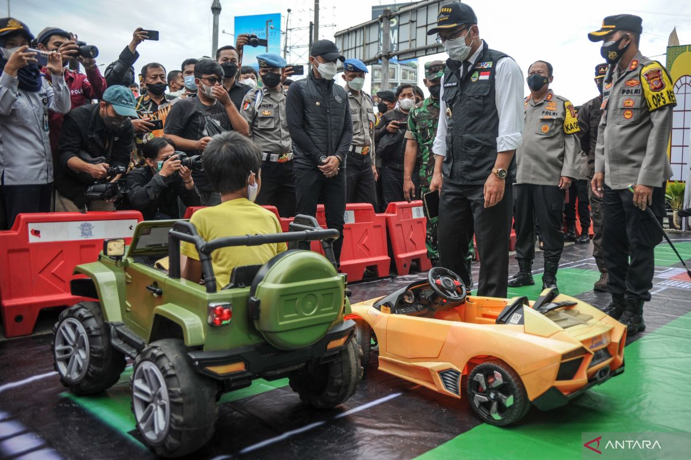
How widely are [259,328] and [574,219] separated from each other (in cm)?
919

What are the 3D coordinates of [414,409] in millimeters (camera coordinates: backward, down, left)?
(-3059, 1020, -394)

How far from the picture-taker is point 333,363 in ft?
9.45

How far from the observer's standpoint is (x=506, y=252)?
3998mm

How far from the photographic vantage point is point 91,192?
463 cm

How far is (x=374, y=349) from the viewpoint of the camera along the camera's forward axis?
155 inches

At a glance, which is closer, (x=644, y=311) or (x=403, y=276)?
(x=644, y=311)

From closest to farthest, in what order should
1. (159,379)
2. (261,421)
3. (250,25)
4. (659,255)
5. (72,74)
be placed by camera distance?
(159,379) < (261,421) < (72,74) < (659,255) < (250,25)

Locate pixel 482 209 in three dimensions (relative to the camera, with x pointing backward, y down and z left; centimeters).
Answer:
(-398, -15, -102)

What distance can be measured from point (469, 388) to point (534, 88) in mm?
4108

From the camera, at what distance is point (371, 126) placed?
743 centimetres

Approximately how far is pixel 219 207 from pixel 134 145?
3.85m

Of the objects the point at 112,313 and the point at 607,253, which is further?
the point at 607,253

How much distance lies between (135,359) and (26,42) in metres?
3.67

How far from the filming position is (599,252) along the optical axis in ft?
20.8

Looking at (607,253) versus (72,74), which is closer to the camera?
(607,253)

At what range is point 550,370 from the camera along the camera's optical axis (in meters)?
2.58

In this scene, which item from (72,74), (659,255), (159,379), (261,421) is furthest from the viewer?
(659,255)

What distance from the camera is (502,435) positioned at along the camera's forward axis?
270 cm

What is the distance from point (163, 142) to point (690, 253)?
8180 mm

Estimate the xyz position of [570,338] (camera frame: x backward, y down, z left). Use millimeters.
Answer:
(-2695, 544, -1126)

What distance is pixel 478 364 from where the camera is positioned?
2.90 m

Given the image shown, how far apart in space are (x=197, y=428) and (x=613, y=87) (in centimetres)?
417
